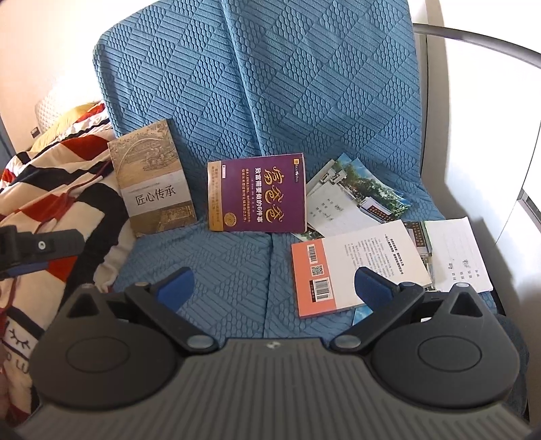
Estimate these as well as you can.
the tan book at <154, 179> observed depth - 534 mm
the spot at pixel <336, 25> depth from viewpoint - 369 mm
